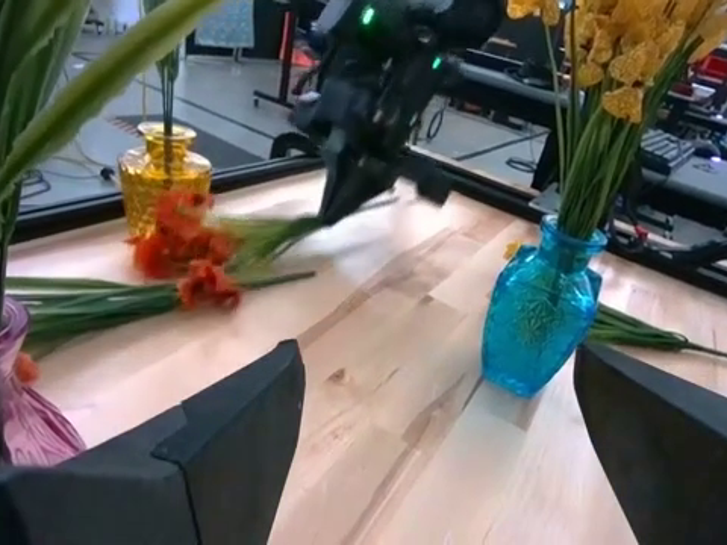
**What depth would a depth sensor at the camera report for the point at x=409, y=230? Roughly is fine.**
Approximately 60cm.

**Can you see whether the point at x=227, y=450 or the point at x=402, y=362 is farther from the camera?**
The point at x=402, y=362.

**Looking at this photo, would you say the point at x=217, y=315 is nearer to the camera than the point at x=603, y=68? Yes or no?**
No.

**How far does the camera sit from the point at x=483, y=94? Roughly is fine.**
Approximately 104cm.

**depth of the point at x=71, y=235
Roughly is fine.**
Approximately 43cm.

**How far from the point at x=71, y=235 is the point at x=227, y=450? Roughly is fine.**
Approximately 43cm.

